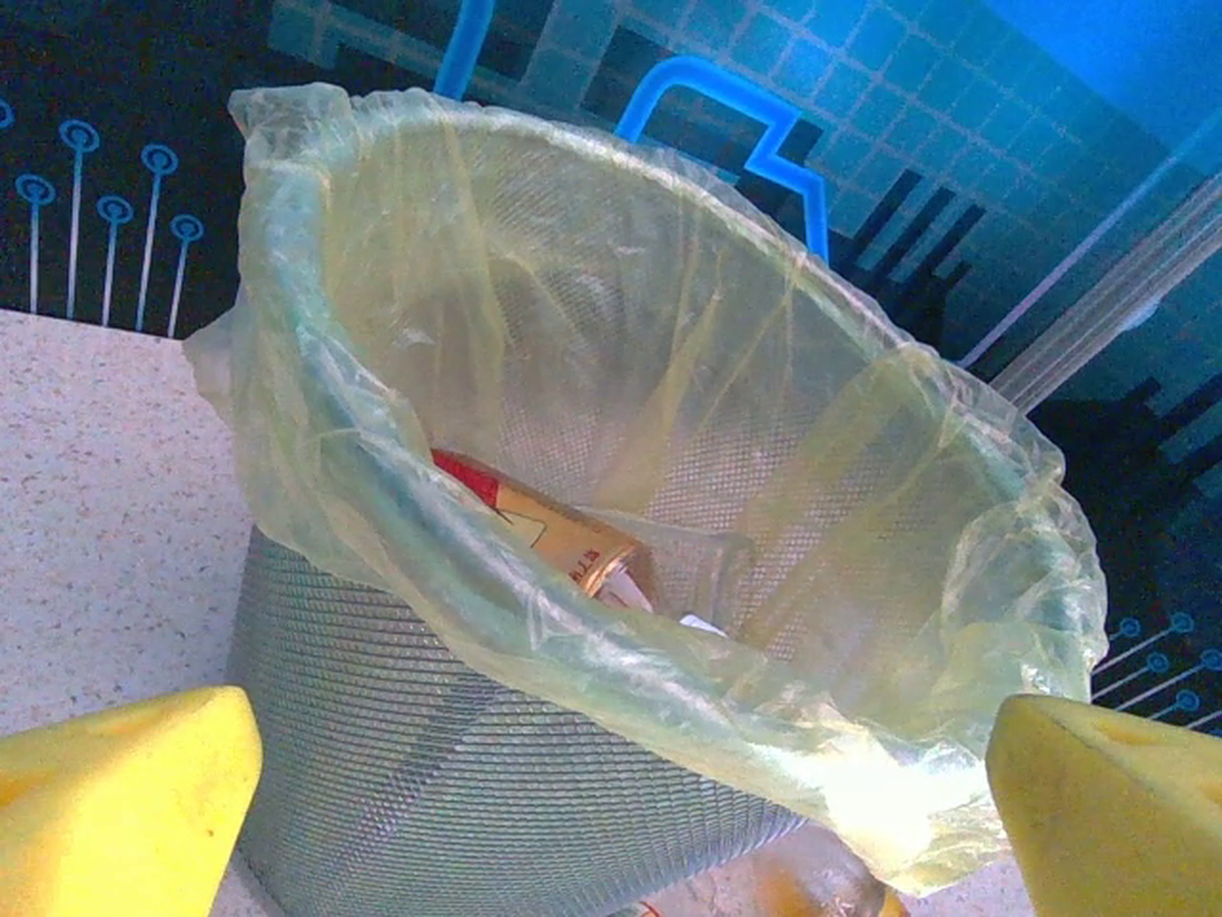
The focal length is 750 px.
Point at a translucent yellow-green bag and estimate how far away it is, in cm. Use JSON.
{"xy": [524, 295], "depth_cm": 33.0}
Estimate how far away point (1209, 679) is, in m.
0.645
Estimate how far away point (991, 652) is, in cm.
19.0
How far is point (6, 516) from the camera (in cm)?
36.4
